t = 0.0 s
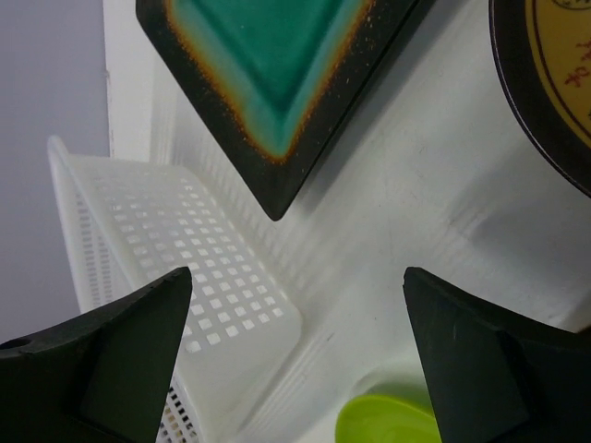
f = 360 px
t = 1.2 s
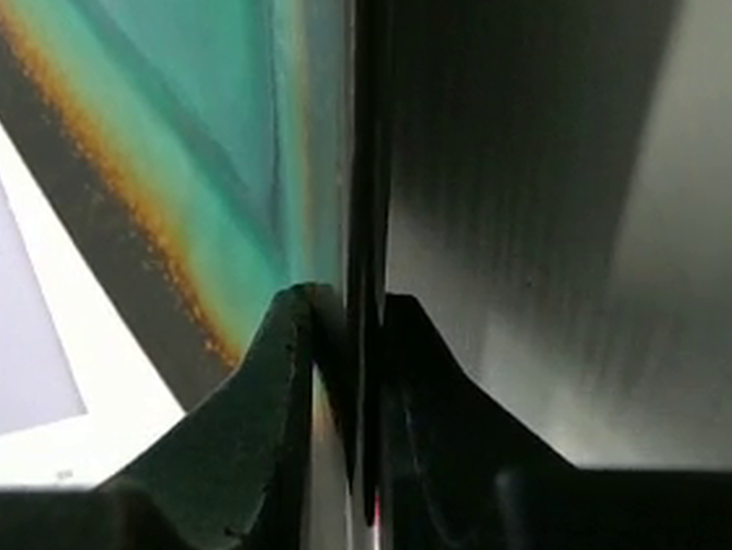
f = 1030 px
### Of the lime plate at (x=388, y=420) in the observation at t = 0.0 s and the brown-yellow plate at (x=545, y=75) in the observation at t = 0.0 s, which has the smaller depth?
The brown-yellow plate

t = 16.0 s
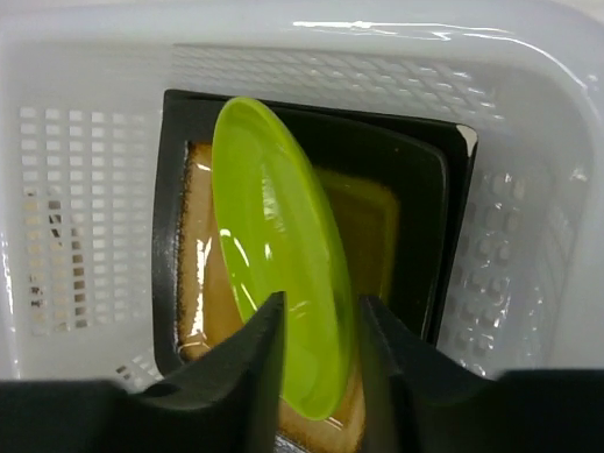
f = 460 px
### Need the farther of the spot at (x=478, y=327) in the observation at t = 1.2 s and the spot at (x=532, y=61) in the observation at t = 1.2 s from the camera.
The spot at (x=478, y=327) in the observation at t = 1.2 s

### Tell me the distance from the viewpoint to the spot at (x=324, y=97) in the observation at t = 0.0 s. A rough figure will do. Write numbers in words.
Eighteen centimetres

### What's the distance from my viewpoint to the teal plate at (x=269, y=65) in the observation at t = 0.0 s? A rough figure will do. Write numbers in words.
Twenty-one centimetres

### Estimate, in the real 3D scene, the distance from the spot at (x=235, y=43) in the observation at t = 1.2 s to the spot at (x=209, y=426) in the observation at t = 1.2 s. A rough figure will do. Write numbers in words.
Eight centimetres

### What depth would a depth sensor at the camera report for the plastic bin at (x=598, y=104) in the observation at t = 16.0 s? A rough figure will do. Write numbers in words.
Ten centimetres

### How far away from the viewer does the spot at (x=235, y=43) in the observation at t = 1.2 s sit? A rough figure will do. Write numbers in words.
Sixteen centimetres

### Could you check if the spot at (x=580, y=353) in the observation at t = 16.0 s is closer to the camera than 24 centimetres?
Yes

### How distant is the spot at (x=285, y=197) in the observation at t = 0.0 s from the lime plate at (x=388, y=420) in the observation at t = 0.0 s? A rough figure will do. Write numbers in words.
Fifteen centimetres

